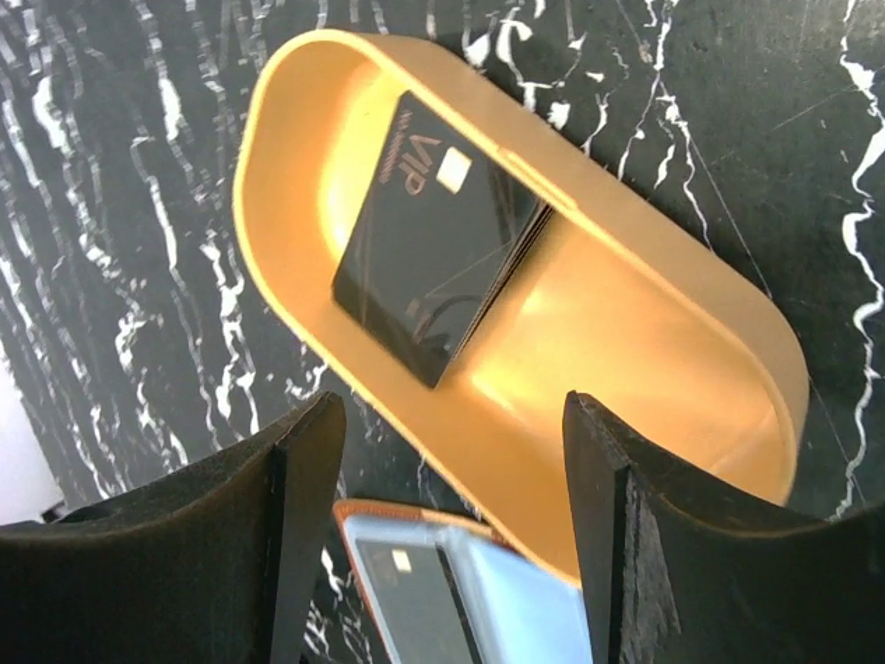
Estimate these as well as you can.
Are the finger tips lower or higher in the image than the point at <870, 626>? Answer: higher
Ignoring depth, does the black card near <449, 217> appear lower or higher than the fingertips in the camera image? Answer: higher
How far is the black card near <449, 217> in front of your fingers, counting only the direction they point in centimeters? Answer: 6.5 centimetres
